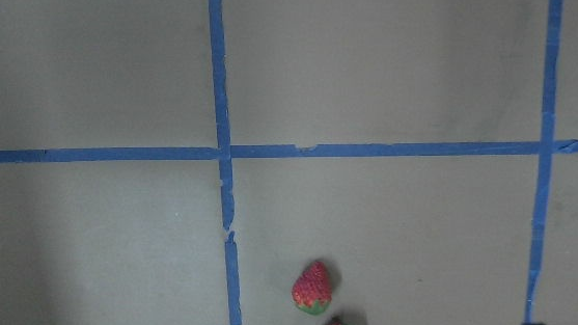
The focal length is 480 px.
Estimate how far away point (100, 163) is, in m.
0.366
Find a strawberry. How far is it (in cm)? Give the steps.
Location: (312, 291)
Edges: (298, 307), (328, 276)
Size in the image = sqrt((328 - 298)**2 + (307 - 276)**2) = 43 px
True size ~ 3.3 cm
Distance = focal length * true size / size in the image = 480 * 3.3 / 43 = 36.8 cm
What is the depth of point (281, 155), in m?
0.364
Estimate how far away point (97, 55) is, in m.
0.349
